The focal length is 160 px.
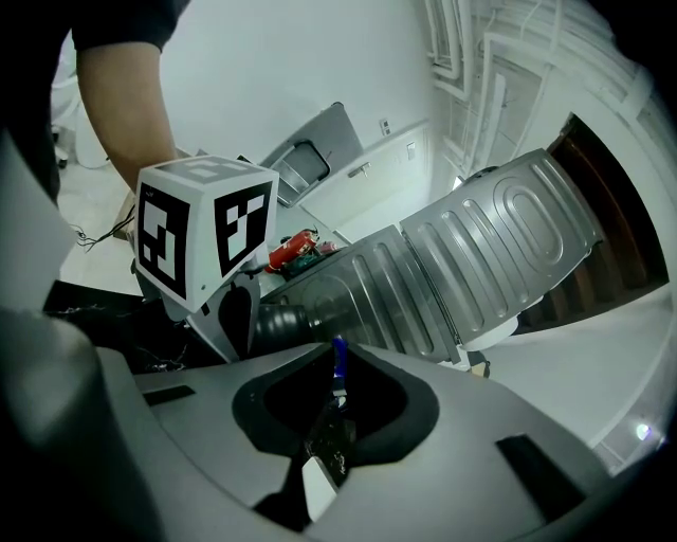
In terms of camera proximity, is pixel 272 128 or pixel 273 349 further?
pixel 272 128

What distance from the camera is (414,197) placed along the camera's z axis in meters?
3.00

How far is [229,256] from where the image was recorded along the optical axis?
8.2cm

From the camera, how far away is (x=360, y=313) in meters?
0.56

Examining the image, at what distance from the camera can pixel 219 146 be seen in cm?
95.8

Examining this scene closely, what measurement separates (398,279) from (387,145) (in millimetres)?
2098

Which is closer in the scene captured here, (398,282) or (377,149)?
(398,282)

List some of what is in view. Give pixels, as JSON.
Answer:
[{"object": "blue pump", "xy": [340, 364]}]

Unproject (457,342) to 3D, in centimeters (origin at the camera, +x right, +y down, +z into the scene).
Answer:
(37.5, 24.3, 41.7)

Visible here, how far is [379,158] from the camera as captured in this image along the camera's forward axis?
1.93 metres

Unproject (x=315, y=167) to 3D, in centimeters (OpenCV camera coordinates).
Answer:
(-26.0, -105.8, 154.5)

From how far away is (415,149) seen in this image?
1925mm

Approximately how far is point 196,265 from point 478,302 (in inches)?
24.27

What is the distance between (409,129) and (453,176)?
5.737 feet

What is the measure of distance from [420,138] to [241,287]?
2.72 meters

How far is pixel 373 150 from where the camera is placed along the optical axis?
178.7 centimetres

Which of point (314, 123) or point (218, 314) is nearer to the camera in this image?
point (218, 314)

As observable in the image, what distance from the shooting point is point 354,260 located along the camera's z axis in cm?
60.9
